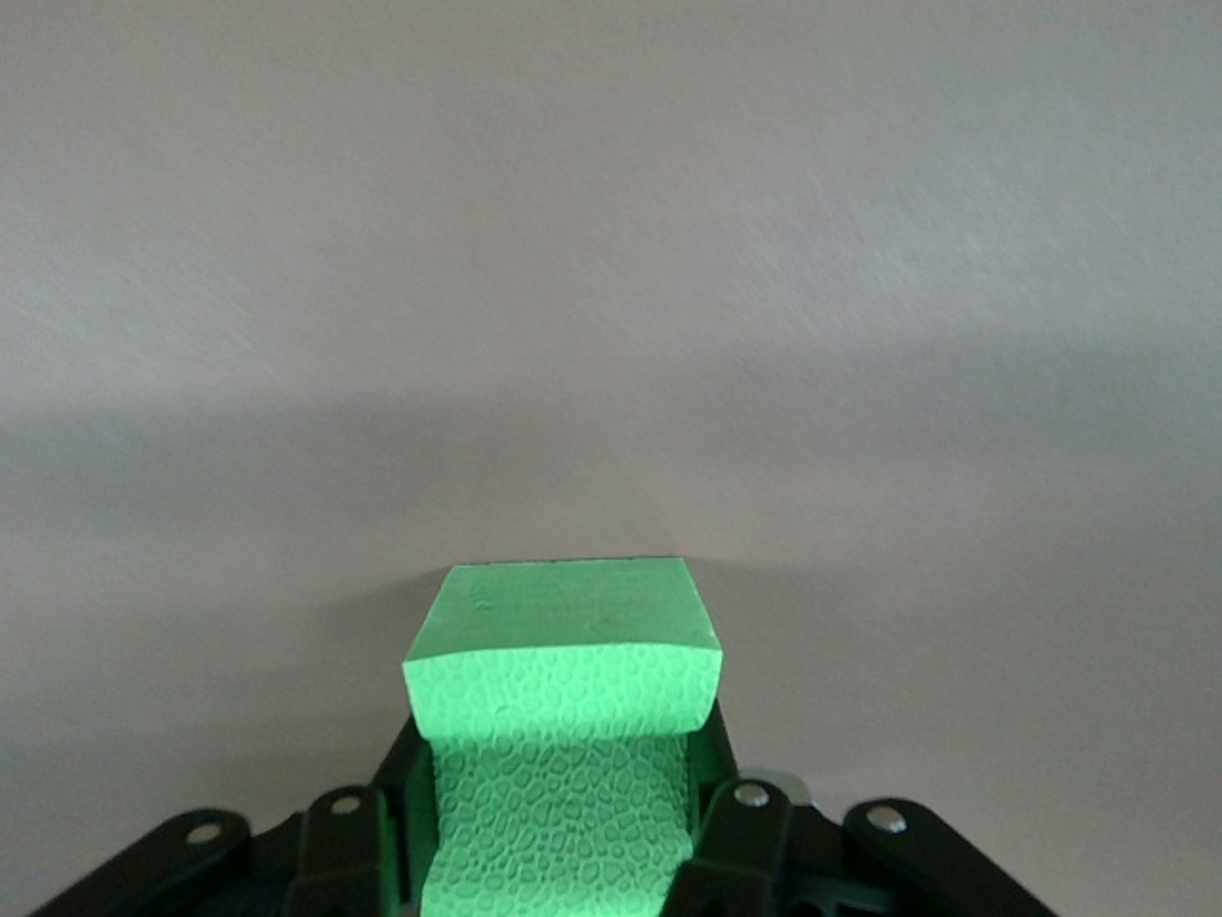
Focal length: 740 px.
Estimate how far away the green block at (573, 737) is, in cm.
13.8
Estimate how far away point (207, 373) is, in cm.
18.4
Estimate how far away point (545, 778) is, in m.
0.13
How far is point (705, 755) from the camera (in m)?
0.13
